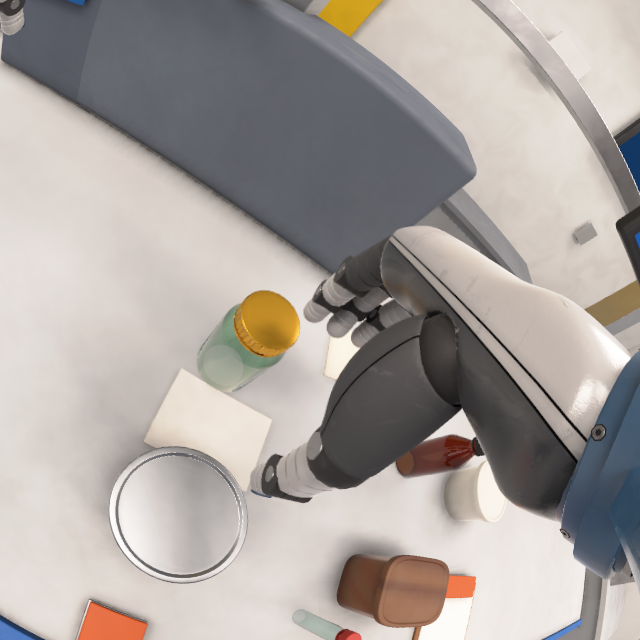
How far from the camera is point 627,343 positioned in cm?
337.8

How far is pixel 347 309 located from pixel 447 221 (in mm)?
1987

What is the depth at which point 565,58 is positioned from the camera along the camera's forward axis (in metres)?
1.484

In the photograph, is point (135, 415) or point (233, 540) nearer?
point (233, 540)

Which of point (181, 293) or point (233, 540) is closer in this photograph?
point (233, 540)

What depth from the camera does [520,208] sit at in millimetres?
2727

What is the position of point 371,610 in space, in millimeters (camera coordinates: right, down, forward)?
(58, 325, 268)

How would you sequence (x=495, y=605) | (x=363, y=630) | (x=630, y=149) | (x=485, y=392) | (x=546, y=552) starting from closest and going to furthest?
(x=485, y=392)
(x=363, y=630)
(x=495, y=605)
(x=546, y=552)
(x=630, y=149)

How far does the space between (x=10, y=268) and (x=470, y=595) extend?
2.772ft

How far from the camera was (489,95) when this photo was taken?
2064 mm

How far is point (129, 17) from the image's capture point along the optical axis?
0.890 feet

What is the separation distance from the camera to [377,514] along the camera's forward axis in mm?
411

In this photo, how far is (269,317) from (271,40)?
1.085 feet

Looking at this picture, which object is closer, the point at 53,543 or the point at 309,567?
the point at 53,543

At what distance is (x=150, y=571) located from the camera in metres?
0.158

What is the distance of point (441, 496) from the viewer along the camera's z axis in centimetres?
49.5

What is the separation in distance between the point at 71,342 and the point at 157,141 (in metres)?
0.340

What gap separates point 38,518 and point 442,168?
0.593 metres

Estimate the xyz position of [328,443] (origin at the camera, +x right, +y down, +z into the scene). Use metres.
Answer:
(0.003, 0.048, 0.124)

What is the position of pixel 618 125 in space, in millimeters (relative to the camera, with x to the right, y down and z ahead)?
(2649, -1726, 1721)

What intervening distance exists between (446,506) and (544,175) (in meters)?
3.146

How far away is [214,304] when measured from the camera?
414 mm

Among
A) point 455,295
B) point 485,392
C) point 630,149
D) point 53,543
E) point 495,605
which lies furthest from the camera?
point 630,149
